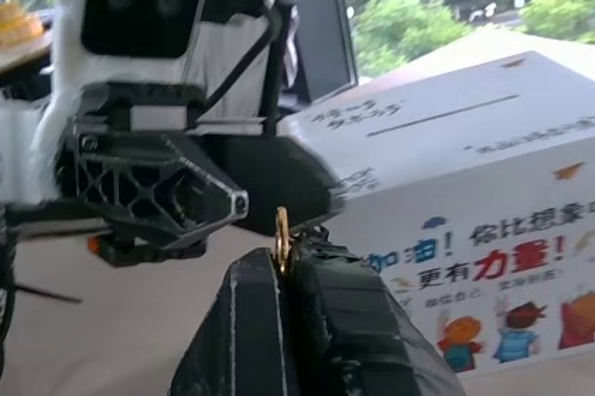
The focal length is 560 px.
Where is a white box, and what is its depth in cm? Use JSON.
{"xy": [496, 178], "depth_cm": 28.0}
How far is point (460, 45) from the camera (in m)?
0.719
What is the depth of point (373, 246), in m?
0.299
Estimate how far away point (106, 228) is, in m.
0.200
